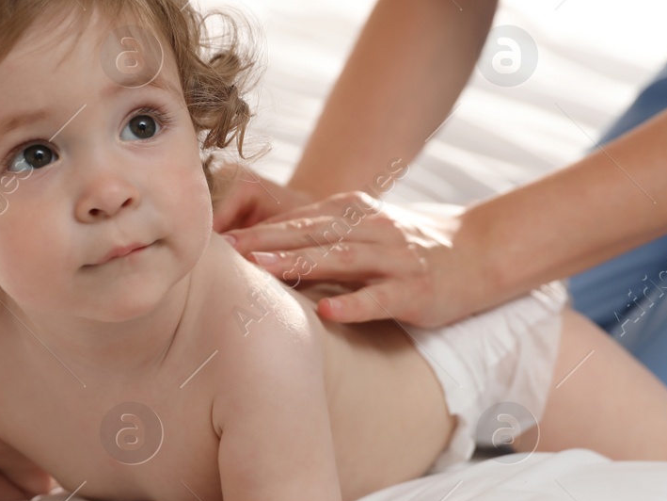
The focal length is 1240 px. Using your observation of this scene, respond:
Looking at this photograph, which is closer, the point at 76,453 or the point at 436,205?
the point at 76,453

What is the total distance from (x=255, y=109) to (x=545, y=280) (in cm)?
57

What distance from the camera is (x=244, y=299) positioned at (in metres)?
0.82

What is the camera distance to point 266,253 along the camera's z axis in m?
0.90

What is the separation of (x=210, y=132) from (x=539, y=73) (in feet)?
2.90

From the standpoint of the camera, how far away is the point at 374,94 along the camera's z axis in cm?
119

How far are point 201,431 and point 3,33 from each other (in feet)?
0.95

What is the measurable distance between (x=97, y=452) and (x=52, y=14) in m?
0.31

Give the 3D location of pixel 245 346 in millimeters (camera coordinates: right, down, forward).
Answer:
(-57, 62, 804)

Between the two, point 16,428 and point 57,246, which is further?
point 16,428

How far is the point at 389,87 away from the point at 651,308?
1.10 feet

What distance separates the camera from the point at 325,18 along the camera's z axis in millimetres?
1847

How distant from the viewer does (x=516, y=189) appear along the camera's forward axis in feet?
3.20

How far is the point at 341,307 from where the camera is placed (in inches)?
34.6

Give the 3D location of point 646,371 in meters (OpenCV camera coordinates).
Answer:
(0.25, 0.10, 1.01)

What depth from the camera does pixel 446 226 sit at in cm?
95

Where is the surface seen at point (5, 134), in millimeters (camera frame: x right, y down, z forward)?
(-193, -68, 728)

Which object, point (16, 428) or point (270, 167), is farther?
point (270, 167)

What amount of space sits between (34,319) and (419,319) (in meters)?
0.28

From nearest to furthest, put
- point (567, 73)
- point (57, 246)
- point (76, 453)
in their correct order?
point (57, 246) < point (76, 453) < point (567, 73)

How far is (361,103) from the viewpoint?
3.89 feet

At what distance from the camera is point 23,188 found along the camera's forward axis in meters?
0.73

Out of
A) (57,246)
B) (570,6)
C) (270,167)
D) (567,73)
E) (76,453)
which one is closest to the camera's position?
(57,246)
